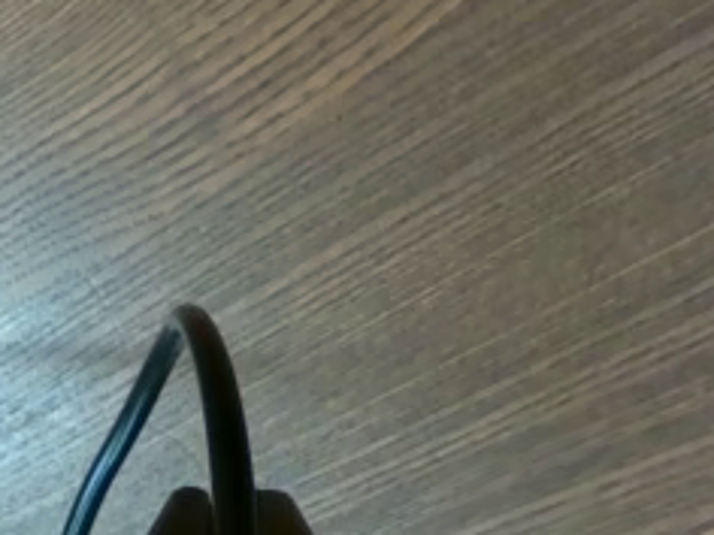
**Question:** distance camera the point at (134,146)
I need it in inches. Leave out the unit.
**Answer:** 8.9

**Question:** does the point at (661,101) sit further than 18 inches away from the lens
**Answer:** no

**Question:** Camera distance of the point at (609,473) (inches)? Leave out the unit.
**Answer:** 8.8

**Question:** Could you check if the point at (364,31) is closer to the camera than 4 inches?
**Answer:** no

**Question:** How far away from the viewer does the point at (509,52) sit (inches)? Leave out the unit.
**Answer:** 8.3

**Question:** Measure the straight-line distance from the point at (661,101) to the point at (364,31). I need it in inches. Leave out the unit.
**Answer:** 2.5

